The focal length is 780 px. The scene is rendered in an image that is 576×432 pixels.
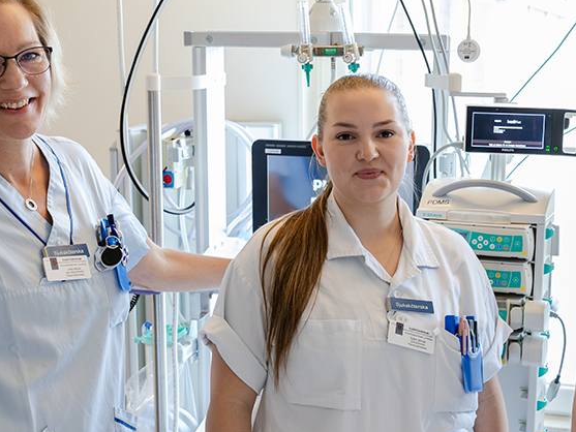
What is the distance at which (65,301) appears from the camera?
1.48m

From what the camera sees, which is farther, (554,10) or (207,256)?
(554,10)

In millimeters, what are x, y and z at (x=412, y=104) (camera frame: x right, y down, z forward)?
(505, -452, 3141)

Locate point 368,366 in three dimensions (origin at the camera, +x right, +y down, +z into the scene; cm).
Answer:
(14, 25, 131)

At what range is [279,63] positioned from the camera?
10.1 feet

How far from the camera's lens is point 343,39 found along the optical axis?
2.16m

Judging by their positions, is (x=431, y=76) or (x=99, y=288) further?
(x=431, y=76)

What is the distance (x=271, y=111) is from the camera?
10.2ft

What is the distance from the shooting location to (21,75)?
1.43m

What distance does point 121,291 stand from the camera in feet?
5.22

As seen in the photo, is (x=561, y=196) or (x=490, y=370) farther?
(x=561, y=196)

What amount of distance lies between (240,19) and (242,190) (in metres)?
0.67

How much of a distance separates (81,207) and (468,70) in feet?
6.03

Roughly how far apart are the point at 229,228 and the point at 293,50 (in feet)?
2.29

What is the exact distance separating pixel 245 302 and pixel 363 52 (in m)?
1.07

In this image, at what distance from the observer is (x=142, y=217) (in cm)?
275

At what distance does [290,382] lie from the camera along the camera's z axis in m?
1.33

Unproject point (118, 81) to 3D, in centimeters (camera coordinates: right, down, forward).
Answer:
(-66, -53, 314)

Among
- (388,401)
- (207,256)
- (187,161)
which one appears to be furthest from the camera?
(187,161)

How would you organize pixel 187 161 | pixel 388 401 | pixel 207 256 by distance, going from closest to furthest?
pixel 388 401, pixel 207 256, pixel 187 161

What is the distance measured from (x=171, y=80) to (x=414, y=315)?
87cm

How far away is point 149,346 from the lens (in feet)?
8.82

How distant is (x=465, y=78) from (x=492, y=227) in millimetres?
1386
